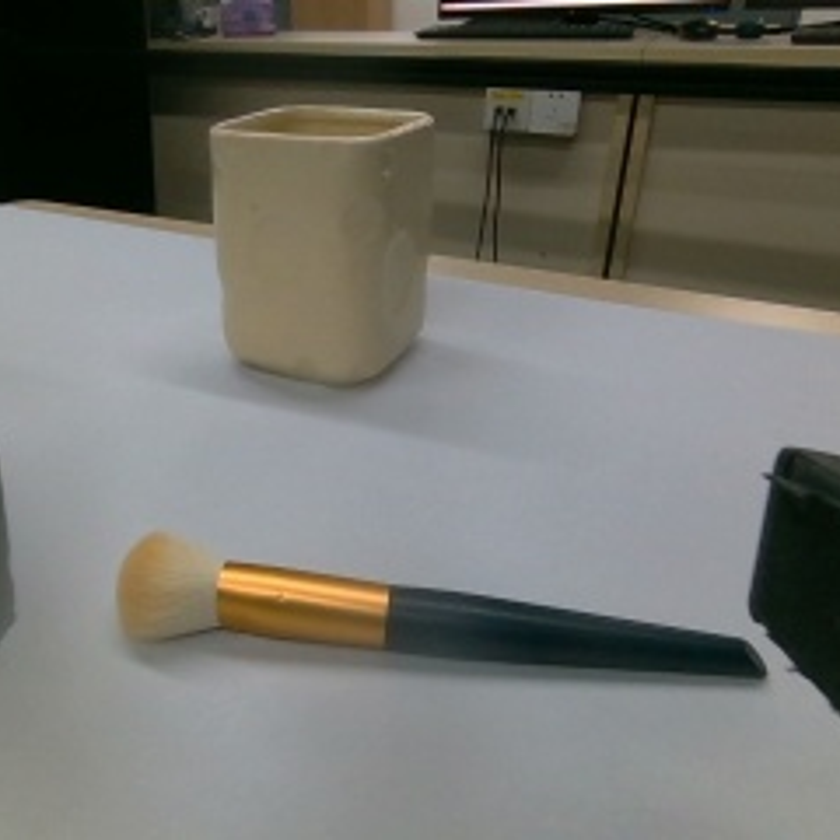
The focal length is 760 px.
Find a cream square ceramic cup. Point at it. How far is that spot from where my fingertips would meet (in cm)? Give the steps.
Where the fingertips would meet: pixel (370, 462), depth ≈ 11.2 cm
Cream square ceramic cup: pixel (323, 173), depth ≈ 29.4 cm
Forward = object depth − fingertip depth = 29.4 − 11.2 = 18.2 cm
Right of the fingertips ≈ -0.4 cm
Down from the fingertips ≈ -10.1 cm
Straight-line distance = √(forward² + right² + down²) = √(18.2² + (-0.4)² + (-10.1)²) = 20.8 cm
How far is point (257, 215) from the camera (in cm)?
31.5
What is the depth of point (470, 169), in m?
1.525
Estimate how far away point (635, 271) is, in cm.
149.2
